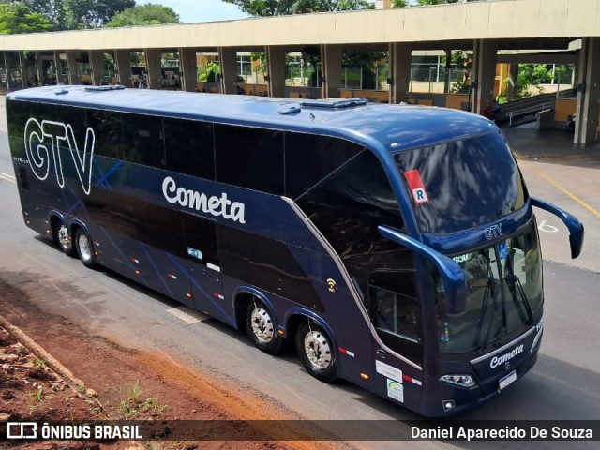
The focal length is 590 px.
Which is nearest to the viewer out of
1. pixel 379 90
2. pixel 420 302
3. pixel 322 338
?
pixel 420 302

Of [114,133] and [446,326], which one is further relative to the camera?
[114,133]

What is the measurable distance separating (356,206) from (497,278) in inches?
71.0

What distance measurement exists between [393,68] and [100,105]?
24.5 meters

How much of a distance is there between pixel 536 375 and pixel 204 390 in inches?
184

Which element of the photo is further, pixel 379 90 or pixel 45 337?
pixel 379 90

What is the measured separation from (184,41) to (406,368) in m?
34.3

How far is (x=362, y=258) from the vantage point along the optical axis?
23.0ft

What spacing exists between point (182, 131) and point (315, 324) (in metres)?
3.91

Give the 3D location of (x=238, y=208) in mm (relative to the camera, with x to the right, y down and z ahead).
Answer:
(-906, -242, 8719)

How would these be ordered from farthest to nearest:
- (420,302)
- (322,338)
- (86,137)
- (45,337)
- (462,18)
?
1. (462,18)
2. (86,137)
3. (45,337)
4. (322,338)
5. (420,302)

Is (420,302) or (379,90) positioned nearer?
(420,302)

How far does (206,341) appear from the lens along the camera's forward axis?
9688 mm

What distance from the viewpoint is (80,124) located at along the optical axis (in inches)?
479

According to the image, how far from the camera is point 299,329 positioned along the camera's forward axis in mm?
8469

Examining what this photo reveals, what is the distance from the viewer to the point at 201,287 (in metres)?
9.99

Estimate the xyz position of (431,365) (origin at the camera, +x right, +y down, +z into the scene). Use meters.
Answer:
(1.47, 1.56, 6.59)

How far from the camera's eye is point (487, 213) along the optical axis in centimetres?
681

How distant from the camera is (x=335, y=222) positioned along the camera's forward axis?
729cm

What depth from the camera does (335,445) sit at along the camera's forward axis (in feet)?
22.7

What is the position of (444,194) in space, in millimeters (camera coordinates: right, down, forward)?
(1620, -341, 6605)

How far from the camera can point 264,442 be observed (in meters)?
6.91

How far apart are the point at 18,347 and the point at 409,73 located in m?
29.2
